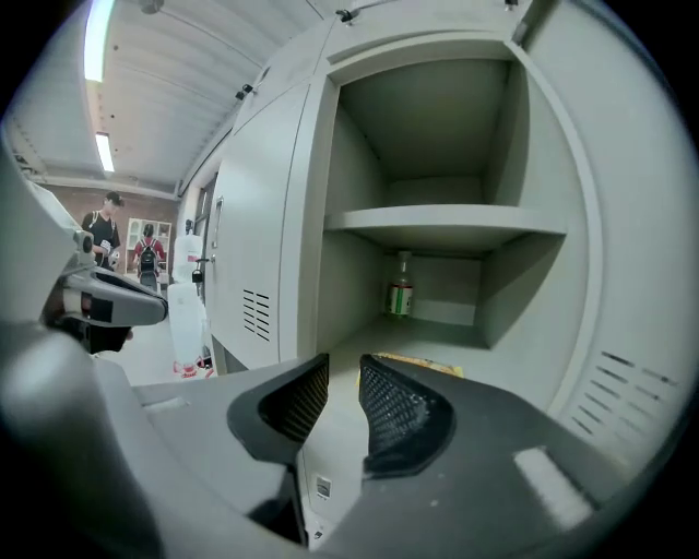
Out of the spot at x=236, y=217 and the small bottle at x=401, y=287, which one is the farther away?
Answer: The small bottle at x=401, y=287
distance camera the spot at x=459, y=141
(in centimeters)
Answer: 26.1 cm
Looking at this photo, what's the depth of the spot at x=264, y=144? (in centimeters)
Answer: 19.8 cm
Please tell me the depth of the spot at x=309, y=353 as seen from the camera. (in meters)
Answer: 0.178 m
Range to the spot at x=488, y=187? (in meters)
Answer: 0.308 m
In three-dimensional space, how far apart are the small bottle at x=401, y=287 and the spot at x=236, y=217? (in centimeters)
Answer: 41.7 cm
